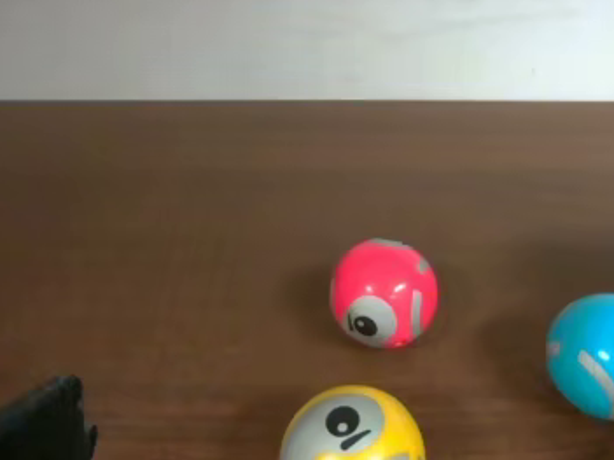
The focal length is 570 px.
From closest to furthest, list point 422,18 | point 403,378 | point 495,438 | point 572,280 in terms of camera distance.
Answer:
point 495,438 → point 403,378 → point 572,280 → point 422,18

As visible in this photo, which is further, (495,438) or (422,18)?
(422,18)

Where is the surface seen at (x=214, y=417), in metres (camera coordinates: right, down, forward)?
(-0.045, 0.093, 0.293)

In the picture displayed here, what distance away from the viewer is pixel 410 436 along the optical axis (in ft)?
0.710

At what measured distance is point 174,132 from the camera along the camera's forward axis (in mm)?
572

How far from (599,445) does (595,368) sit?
0.148 feet

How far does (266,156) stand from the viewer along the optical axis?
51.8cm

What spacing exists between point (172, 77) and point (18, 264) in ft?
0.963

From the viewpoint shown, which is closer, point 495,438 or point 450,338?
point 495,438

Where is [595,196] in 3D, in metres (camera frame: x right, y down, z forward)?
(0.228, -0.026, 0.427)

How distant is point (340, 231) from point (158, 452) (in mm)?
194

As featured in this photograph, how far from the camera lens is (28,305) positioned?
0.375 metres

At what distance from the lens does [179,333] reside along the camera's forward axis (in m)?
0.344

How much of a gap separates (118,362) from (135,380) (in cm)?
1.9

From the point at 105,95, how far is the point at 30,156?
136mm

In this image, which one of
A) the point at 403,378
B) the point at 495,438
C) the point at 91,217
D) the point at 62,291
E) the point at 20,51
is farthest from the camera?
the point at 20,51

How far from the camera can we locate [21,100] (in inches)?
26.21

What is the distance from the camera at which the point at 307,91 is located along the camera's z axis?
24.24 inches

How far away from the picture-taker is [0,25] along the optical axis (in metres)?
0.621

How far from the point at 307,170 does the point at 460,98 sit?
0.214 meters

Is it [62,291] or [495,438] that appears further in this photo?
[62,291]

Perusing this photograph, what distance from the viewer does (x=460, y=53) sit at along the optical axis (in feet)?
1.860

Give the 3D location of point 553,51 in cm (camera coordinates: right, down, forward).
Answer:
(25.3, -18.3, 55.2)
